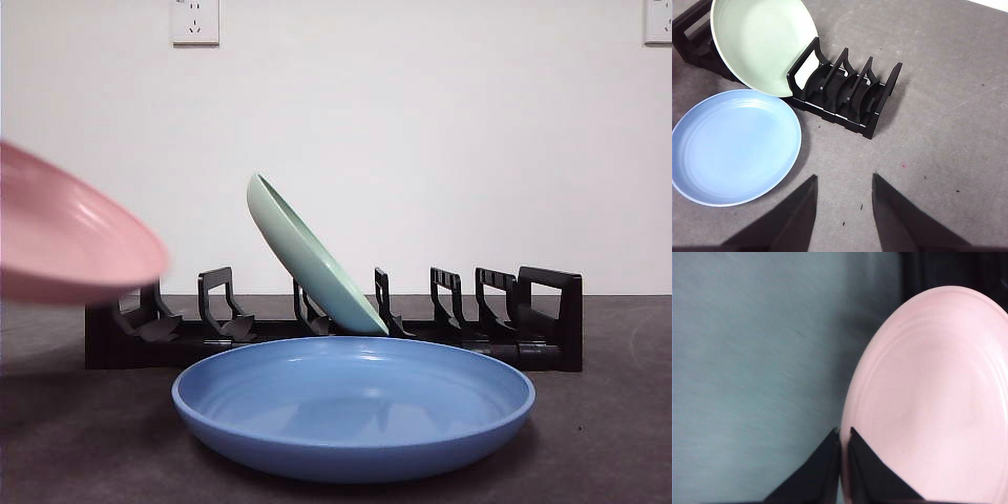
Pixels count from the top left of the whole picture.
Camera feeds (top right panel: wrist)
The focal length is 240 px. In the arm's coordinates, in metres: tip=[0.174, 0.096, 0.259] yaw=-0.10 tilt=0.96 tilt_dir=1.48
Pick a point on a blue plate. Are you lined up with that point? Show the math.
Blue plate: pixel (732, 144)
Going straight down, the gripper lands at: (844, 246)
Offset right in the image ≈ -0.181 m
Offset up in the image ≈ 0.143 m
Image right, in the arm's axes = (cos(yaw), sin(yaw)) = (cos(-0.10), sin(-0.10)) = (0.995, -0.100)
Image up, in the arm's axes = (-sin(yaw), cos(yaw)) = (0.100, 0.995)
Move = offset right × image right + offset up × image up = -0.181 × (0.995, -0.100) + 0.143 × (0.100, 0.995) = (-0.166, 0.160) m
Target = tip + move = (0.174, 0.096) + (-0.166, 0.160) = (0.008, 0.256) m
Length of the move = √((-0.166)² + 0.160²) = 0.231 m
Lined up (within 0.02 m)? 0.231 ≥ 0.02, so no
